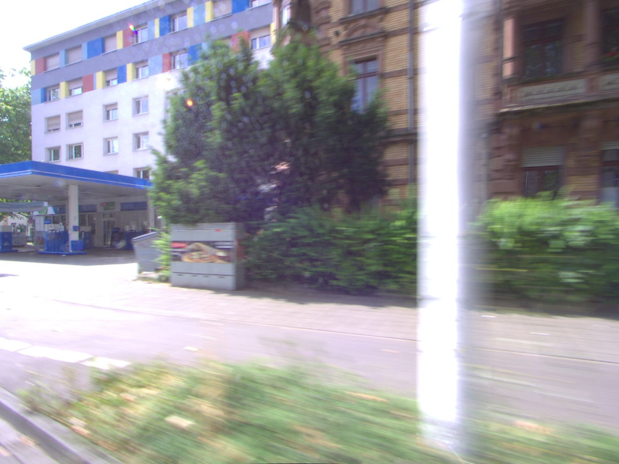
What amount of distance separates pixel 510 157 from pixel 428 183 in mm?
2529

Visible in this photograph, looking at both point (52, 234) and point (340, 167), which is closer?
point (340, 167)

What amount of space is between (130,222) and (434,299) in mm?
29860

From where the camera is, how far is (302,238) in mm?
8452

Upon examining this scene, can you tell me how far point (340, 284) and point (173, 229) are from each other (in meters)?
4.56

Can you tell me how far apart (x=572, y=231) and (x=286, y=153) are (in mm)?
5798

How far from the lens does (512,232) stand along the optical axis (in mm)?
6869

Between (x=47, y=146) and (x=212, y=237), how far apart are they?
36.7 meters

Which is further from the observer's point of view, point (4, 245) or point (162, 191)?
point (4, 245)

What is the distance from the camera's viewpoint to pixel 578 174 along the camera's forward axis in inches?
447

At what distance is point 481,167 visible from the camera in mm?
2068

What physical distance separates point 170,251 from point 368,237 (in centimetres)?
540

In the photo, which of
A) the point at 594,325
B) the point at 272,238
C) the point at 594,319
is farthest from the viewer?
the point at 272,238

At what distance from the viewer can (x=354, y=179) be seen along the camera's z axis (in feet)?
28.8

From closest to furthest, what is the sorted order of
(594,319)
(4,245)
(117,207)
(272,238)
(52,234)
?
(594,319) → (272,238) → (52,234) → (4,245) → (117,207)

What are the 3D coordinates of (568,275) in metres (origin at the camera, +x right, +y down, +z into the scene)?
(4.31, 0.70, 6.50)

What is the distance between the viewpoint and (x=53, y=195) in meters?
30.8

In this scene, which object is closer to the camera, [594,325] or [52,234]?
[594,325]

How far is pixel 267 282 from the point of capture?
9.18 m

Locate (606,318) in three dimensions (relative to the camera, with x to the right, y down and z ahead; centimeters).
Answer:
(477, 134, 629)

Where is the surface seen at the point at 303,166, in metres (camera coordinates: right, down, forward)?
(-0.16, -1.45, 8.78)

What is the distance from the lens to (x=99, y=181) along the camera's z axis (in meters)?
22.4

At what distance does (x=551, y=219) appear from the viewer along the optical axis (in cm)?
679
